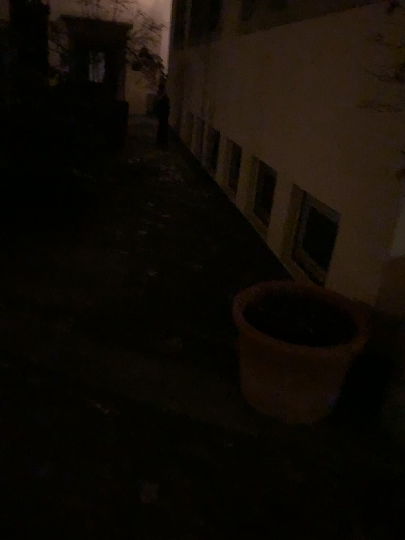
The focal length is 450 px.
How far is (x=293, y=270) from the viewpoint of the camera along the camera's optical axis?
328 cm

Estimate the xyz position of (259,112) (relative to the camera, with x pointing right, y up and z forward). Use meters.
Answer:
(0.51, 1.34, 3.94)

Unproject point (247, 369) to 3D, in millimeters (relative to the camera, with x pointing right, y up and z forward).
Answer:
(197, -458, 1951)

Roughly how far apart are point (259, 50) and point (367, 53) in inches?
84.3

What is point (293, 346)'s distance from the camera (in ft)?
5.74

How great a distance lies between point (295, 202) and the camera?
335cm

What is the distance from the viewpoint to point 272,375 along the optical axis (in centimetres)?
181

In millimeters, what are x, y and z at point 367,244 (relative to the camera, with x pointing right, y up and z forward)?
(797, 94, 2158)

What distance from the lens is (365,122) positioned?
223 cm

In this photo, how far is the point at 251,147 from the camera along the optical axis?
4070 mm

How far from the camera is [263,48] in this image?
4.02 meters

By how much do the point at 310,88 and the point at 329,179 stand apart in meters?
0.69

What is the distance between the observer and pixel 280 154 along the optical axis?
11.0 ft

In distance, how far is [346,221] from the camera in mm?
2402
